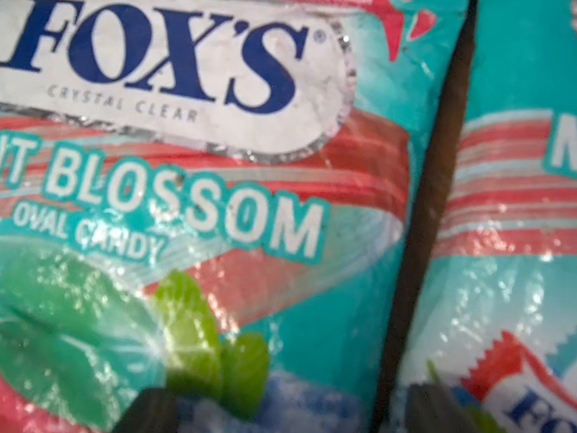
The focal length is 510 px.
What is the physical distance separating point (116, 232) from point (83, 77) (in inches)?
1.36

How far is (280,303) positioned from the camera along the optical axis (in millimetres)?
100

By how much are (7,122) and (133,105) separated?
0.032 metres

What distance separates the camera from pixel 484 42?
10.0 cm

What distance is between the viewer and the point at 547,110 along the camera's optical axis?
90 millimetres

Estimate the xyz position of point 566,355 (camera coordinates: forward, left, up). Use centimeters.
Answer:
(8.7, -4.4, -2.0)

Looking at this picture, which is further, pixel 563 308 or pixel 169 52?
pixel 169 52

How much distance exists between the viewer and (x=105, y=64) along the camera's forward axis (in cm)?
11.0

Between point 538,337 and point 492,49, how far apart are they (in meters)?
0.049

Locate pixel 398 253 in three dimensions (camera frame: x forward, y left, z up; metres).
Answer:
(0.103, -0.022, -0.006)

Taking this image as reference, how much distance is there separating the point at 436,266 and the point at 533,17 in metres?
0.047

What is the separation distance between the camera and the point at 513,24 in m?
0.095

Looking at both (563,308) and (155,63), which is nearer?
(563,308)

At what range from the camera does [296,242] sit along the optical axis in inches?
3.95

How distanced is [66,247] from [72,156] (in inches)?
0.72

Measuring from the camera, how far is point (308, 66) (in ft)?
0.339

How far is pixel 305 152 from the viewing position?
101mm

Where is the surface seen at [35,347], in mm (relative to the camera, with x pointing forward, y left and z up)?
(106, 51, -24)

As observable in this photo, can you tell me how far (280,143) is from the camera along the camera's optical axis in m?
0.102

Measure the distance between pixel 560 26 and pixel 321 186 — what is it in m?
0.052
